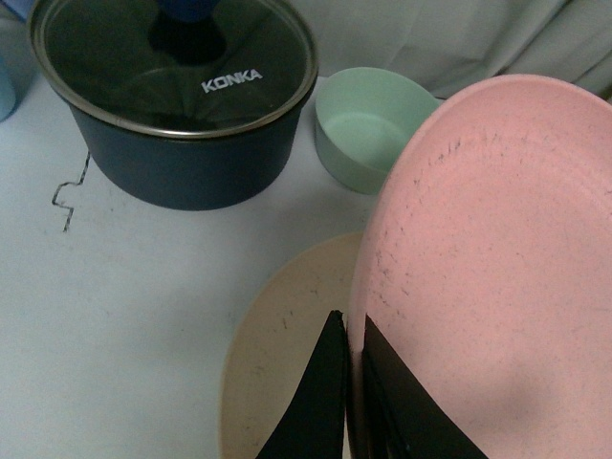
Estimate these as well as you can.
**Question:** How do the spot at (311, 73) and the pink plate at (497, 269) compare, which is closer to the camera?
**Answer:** The pink plate at (497, 269)

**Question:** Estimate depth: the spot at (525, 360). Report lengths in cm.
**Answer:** 13.6cm

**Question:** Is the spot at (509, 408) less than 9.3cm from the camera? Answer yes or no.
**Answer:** No

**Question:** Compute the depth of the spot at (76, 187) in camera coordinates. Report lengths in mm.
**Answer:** 270mm

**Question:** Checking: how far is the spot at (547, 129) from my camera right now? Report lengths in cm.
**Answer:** 15.9cm

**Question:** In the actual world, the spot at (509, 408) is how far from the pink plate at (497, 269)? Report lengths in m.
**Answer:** 0.048m

